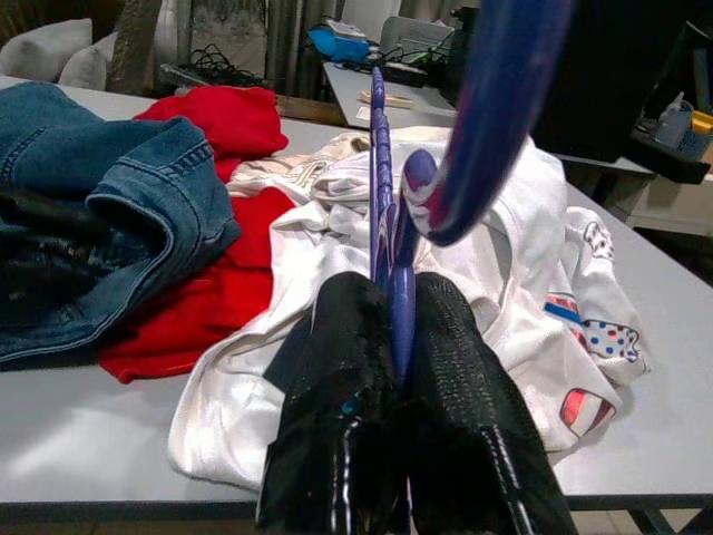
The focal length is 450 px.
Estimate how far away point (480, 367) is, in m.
0.064
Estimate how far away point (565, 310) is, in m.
0.309
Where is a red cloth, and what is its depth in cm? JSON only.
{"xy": [164, 337], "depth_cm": 26.0}
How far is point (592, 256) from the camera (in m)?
0.330
